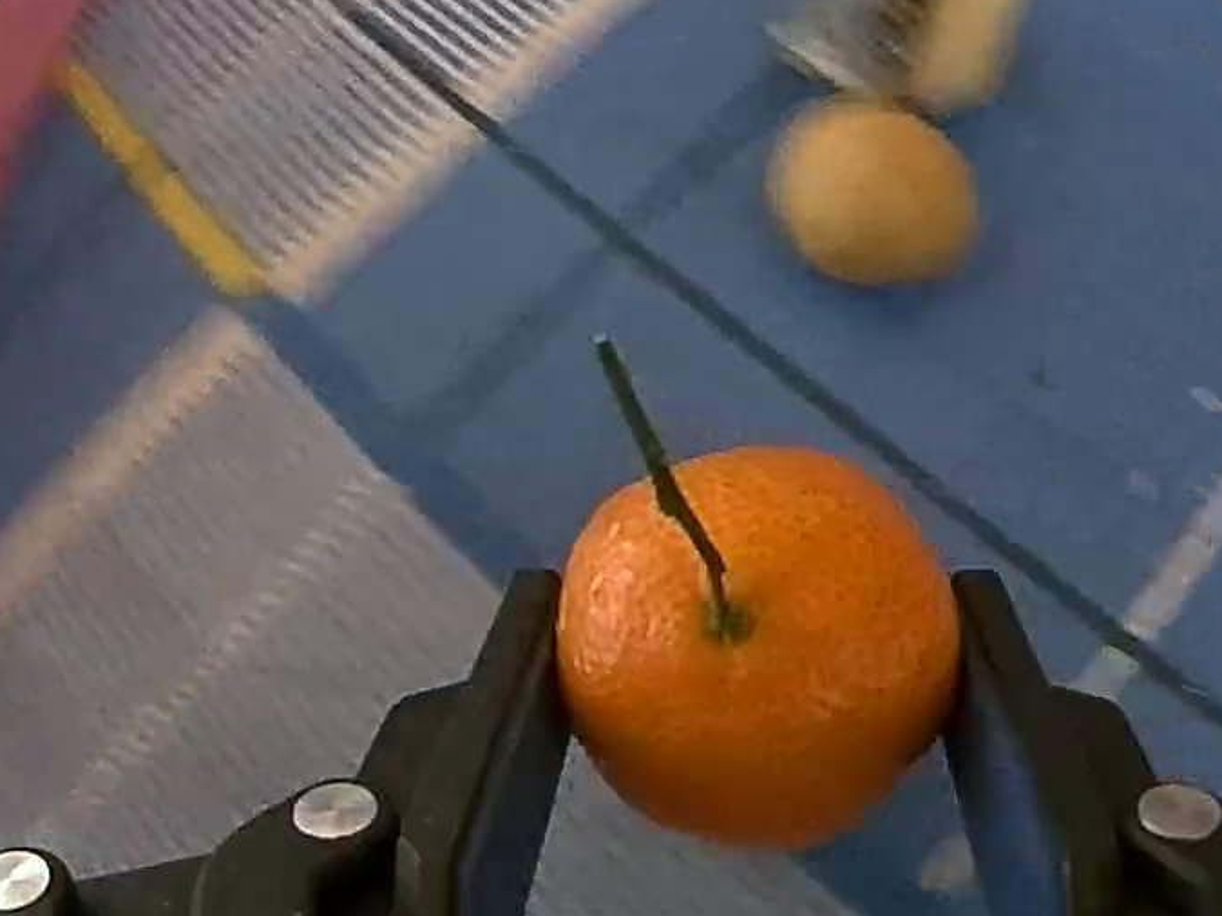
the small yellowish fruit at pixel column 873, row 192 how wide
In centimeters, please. Around 3.0 cm.
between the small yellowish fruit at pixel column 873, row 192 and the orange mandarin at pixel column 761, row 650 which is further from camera The small yellowish fruit.
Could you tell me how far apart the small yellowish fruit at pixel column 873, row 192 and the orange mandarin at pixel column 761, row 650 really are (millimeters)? Around 72 mm.
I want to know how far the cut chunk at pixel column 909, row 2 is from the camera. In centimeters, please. Around 15.1 cm.
